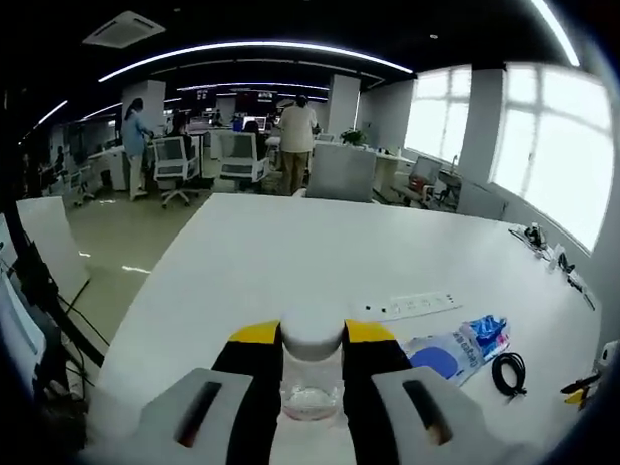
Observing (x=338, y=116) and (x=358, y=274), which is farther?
(x=338, y=116)

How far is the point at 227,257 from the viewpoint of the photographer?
0.479 meters

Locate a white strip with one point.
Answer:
(407,305)

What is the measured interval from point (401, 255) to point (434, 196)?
2452 mm

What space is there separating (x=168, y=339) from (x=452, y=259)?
77.2 cm

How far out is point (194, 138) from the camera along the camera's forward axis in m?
2.598

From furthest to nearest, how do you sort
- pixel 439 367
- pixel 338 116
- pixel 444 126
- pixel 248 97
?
pixel 338 116
pixel 444 126
pixel 248 97
pixel 439 367

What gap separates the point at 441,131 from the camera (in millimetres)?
2823

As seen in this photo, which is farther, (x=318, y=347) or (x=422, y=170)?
(x=422, y=170)

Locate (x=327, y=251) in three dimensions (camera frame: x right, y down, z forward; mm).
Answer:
(44, 48, 552)

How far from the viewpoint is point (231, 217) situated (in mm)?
651

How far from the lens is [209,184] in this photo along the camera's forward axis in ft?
9.451

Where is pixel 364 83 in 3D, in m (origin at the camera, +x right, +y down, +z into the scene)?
(1.558, -4.307, 4.891)

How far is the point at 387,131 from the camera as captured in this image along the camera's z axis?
458.1cm

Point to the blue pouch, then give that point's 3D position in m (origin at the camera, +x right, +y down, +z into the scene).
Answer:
(448, 349), at (0.249, 0.214, 0.280)

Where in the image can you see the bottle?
(312, 376)

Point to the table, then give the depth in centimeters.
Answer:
[285, 251], 53.2 centimeters

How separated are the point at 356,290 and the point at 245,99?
10.250 ft

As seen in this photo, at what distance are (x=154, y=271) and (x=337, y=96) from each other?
578.2cm

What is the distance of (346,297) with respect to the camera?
1.357ft

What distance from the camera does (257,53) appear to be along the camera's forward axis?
3324 millimetres
